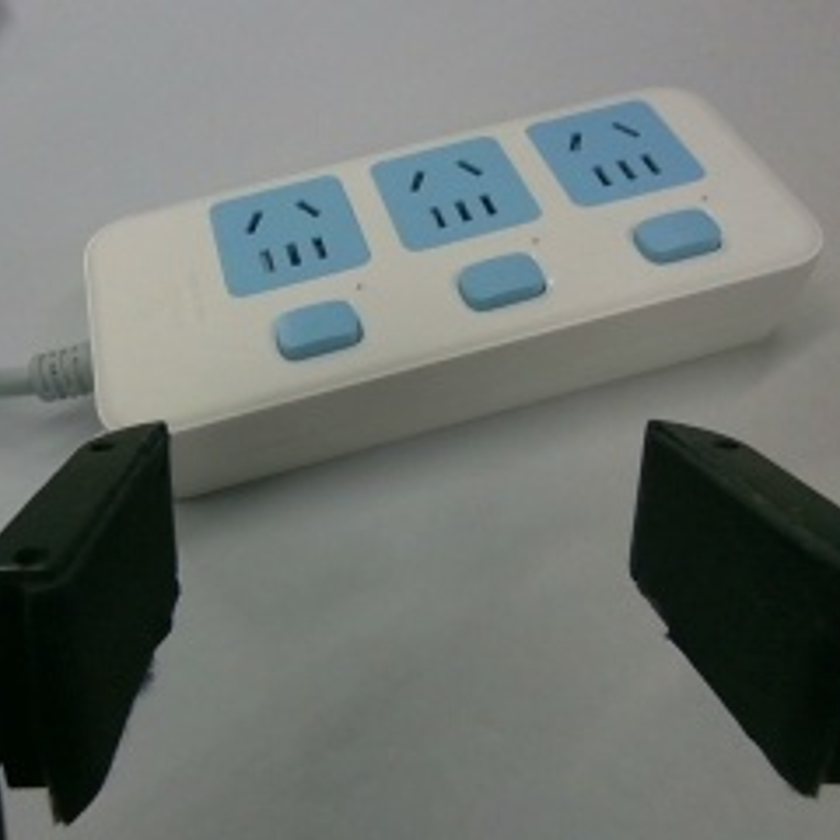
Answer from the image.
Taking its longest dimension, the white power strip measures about 16.4 cm.
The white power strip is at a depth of 16.9 cm.
